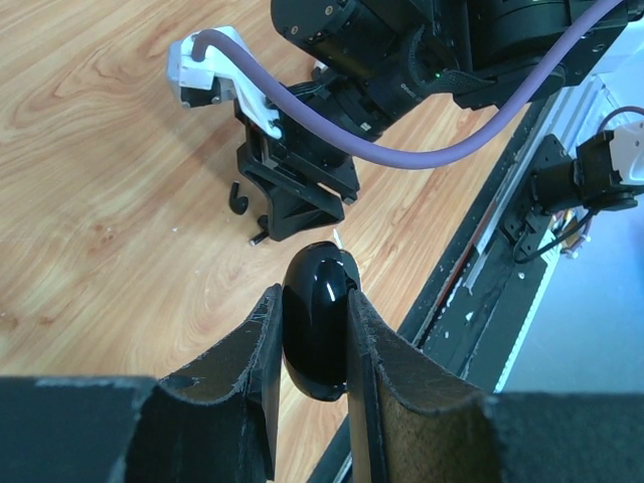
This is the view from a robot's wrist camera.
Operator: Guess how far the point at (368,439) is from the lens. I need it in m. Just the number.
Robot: 0.092
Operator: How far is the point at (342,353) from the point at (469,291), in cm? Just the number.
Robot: 42.5
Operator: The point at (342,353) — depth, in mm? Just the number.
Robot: 137
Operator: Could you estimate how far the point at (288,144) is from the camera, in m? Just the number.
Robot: 0.289
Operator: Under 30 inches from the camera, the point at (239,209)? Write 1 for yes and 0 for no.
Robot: 1
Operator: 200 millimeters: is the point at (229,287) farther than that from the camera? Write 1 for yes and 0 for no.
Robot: 1
